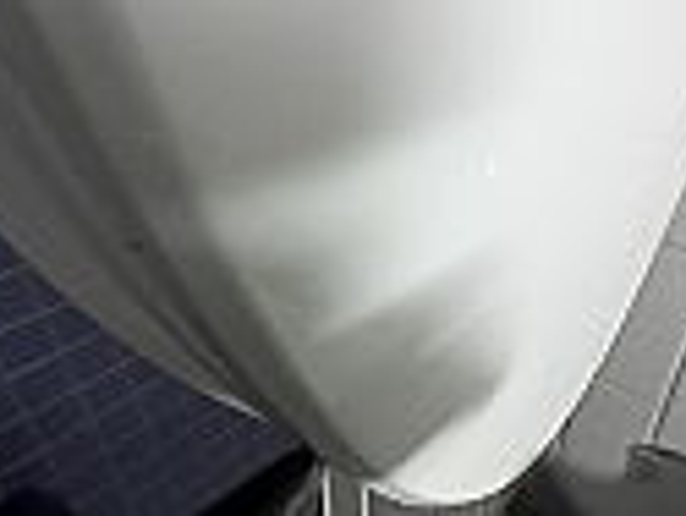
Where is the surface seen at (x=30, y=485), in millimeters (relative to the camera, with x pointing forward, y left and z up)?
(546, 336, -246)

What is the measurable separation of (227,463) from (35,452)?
0.289 m

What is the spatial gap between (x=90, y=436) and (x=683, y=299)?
0.626 metres

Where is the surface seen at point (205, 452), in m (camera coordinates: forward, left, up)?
(0.721, 0.198, -0.283)

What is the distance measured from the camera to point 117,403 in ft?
1.947

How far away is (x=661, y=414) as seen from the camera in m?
0.435

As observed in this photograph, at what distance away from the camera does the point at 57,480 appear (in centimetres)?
56.7

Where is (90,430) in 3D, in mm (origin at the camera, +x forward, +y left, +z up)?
(578, 288, -199)

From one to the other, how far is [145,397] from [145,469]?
0.353 ft

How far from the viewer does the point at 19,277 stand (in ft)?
1.578

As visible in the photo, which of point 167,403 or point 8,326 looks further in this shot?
point 167,403

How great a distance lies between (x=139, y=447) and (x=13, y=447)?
14.6 cm

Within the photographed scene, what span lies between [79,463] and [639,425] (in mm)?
609

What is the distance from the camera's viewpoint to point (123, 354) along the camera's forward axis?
58.0 cm

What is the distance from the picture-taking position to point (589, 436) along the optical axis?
1.633 ft

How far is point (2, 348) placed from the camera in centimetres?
48.8

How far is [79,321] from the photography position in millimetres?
533

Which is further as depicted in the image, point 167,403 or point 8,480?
point 167,403

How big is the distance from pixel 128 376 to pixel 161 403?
2.64 inches

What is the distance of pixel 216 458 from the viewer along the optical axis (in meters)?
0.739
